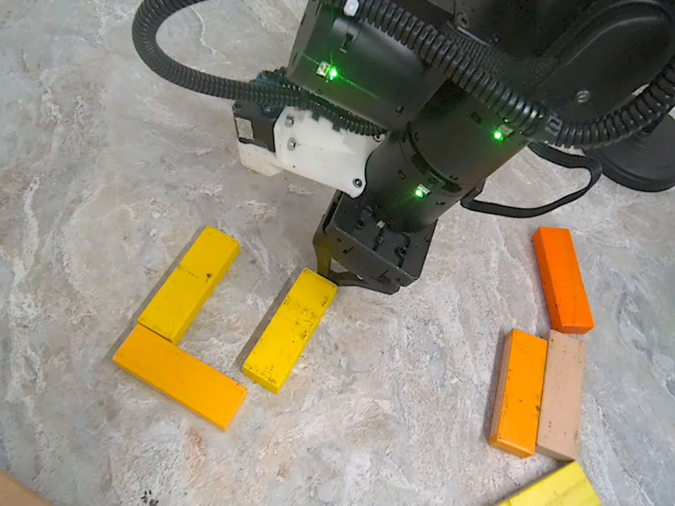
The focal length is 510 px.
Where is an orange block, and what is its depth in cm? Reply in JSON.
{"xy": [570, 314], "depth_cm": 40.4}
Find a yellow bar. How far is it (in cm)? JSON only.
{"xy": [274, 358], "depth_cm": 35.7}
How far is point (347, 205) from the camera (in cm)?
32.1
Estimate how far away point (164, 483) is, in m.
0.320
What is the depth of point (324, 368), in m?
0.367
